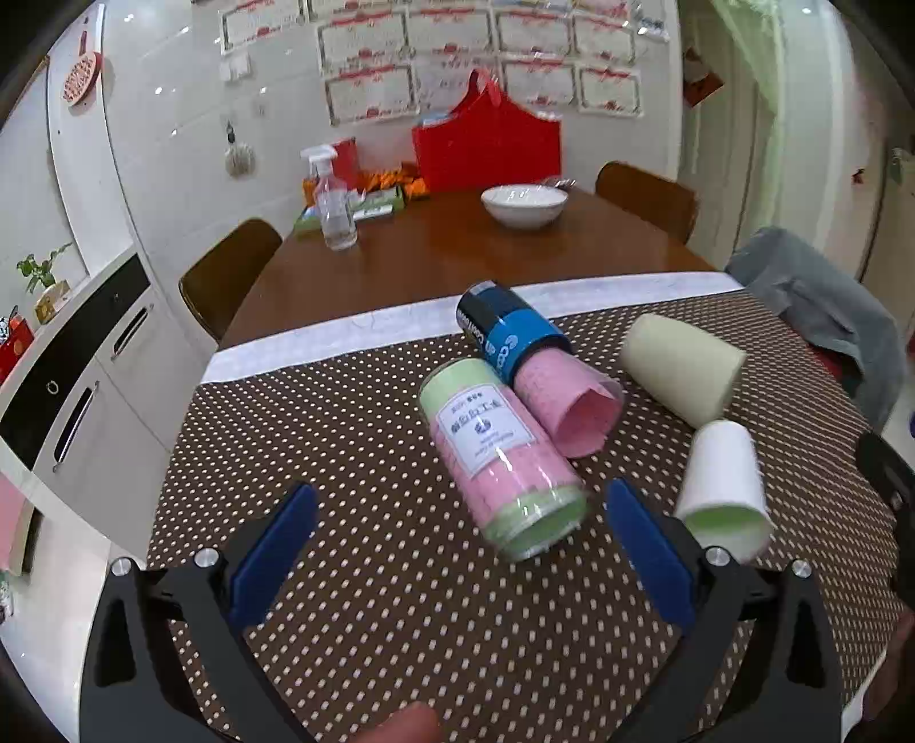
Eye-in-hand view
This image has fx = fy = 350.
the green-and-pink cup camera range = 19.0 centimetres.
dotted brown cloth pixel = [366, 595]
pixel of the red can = Not in the image.
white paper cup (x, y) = [721, 486]
